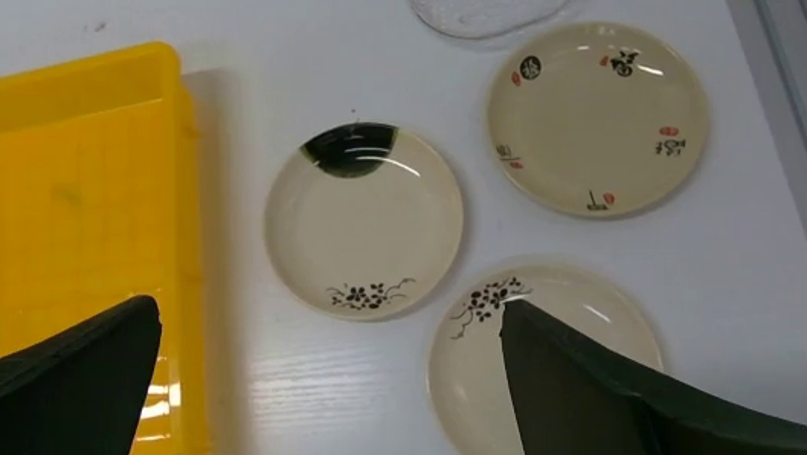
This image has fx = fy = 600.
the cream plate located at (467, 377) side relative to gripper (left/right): right
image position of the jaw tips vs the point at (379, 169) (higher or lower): lower
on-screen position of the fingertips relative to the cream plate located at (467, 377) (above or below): above
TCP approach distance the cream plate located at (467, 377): 11 centimetres
